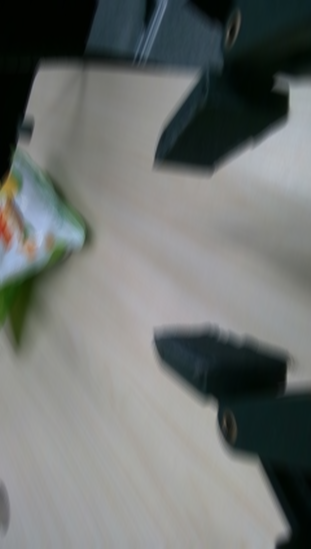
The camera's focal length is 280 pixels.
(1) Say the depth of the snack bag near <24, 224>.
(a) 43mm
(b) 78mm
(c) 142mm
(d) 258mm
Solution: (d) 258mm
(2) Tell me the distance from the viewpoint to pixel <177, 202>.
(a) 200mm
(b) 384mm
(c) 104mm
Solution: (a) 200mm
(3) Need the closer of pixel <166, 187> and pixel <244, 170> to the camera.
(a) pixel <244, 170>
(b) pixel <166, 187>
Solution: (a) pixel <244, 170>
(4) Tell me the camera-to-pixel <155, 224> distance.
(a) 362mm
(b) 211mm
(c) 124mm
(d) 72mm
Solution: (b) 211mm
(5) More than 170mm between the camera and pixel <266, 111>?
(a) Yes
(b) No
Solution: (b) No
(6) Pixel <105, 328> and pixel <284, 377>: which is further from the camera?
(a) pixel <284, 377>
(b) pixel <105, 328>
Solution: (b) pixel <105, 328>
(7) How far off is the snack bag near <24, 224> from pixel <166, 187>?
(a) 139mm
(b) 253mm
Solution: (a) 139mm
